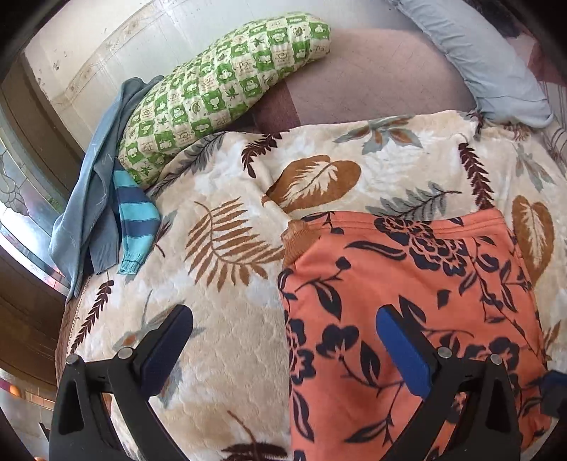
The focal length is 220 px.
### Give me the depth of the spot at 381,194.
approximately 25.9cm

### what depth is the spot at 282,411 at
approximately 15.3cm

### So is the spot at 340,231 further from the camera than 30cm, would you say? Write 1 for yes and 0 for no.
0

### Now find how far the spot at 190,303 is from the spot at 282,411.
approximately 16.5cm

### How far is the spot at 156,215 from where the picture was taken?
approximately 36.2cm

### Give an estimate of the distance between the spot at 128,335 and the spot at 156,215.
approximately 22.5cm

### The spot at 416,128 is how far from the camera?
approximately 30.6cm

